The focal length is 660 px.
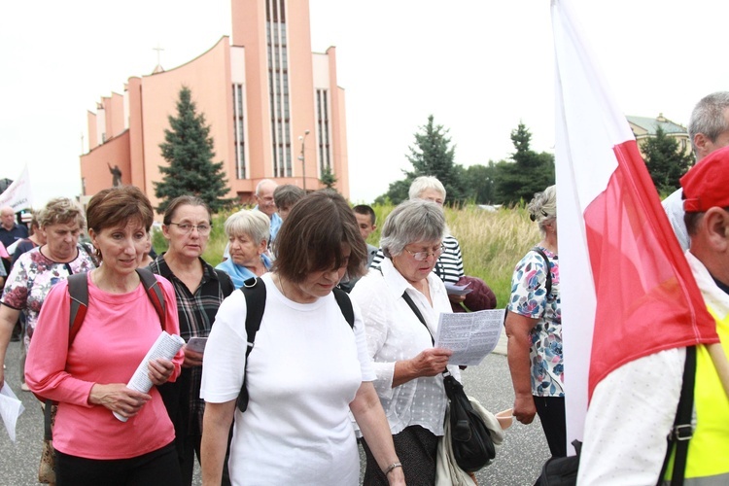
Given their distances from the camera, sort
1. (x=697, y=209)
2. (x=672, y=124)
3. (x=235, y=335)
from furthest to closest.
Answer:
(x=672, y=124) > (x=235, y=335) > (x=697, y=209)

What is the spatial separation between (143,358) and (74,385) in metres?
0.29

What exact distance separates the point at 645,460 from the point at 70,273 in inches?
160

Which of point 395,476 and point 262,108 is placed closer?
point 395,476

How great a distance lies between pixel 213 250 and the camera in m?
18.9

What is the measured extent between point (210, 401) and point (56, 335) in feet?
2.96

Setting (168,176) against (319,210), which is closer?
(319,210)

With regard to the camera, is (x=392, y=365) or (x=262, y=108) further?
(x=262, y=108)

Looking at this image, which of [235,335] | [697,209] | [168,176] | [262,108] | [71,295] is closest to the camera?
[697,209]

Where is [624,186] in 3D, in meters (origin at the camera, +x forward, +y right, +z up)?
(1.65, 0.65, 0.14)

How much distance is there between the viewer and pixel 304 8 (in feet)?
186

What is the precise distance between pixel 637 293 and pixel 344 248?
3.44 feet

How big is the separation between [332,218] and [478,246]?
10.9 m

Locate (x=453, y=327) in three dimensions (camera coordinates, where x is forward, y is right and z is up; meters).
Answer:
(2.85, 0.38, -0.36)

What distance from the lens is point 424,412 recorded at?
9.70ft

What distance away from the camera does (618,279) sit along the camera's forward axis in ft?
5.03

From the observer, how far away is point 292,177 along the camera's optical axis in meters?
57.2

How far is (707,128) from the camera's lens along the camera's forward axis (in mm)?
2912

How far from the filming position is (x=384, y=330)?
2.92 m

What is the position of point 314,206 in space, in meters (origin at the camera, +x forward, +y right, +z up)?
(2.29, -0.17, 0.13)

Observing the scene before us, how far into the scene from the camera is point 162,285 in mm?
3129

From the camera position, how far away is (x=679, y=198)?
264 centimetres

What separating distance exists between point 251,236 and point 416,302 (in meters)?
1.90
